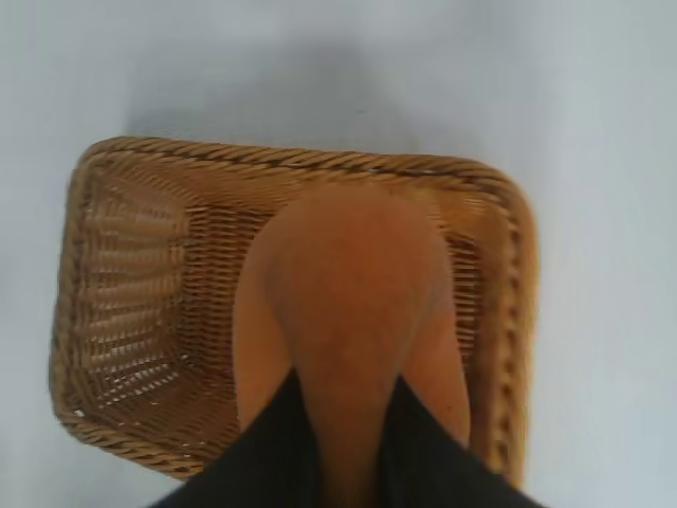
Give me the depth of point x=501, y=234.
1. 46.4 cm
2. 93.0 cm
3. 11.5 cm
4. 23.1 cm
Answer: 4.
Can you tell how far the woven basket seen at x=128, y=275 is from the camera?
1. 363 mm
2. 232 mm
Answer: 1.
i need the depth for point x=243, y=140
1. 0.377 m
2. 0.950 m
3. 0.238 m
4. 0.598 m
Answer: 1.
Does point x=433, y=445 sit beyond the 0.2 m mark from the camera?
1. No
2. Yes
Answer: 1.
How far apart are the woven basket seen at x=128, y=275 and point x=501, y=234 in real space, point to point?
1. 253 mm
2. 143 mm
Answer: 1.
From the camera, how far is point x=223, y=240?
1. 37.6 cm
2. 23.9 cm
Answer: 1.
